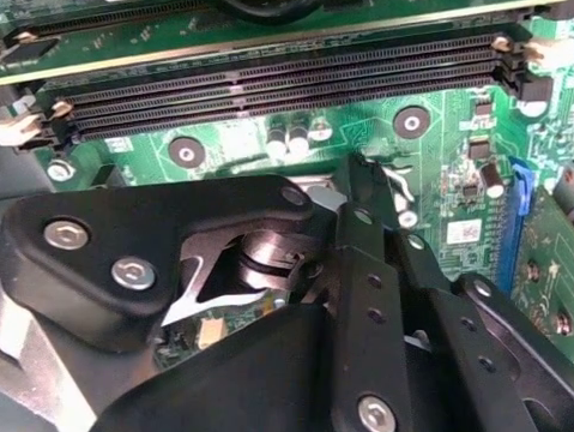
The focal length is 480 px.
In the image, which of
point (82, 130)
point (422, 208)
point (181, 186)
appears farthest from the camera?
point (422, 208)

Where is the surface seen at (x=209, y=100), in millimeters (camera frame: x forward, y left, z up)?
(144, 23, 35)

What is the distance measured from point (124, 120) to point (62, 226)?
0.263 feet

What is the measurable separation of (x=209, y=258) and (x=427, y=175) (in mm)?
96

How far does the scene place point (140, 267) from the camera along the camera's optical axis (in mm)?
75

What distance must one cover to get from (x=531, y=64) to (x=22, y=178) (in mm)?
178

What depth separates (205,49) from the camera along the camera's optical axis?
102mm

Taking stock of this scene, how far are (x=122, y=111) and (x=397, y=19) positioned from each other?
0.287 ft

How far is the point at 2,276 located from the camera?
0.072 m

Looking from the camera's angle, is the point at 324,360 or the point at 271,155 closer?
the point at 324,360

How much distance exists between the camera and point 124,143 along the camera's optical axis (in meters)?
0.161

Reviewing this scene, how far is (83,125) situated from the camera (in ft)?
0.491

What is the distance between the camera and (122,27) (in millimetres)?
123

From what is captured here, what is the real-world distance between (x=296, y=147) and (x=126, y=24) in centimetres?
5.8

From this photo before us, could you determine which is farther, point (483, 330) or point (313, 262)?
point (313, 262)

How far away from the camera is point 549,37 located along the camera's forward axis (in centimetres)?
13.3

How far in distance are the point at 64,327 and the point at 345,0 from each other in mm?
89

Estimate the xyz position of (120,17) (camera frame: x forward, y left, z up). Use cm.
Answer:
(12.8, 4.4, 5.3)

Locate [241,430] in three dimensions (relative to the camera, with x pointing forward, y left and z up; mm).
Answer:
(62, 6, -28)

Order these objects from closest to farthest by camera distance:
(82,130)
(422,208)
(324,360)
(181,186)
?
(324,360)
(181,186)
(82,130)
(422,208)

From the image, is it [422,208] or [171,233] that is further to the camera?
[422,208]

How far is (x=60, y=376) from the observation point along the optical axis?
0.070 metres

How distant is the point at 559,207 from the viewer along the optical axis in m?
0.137
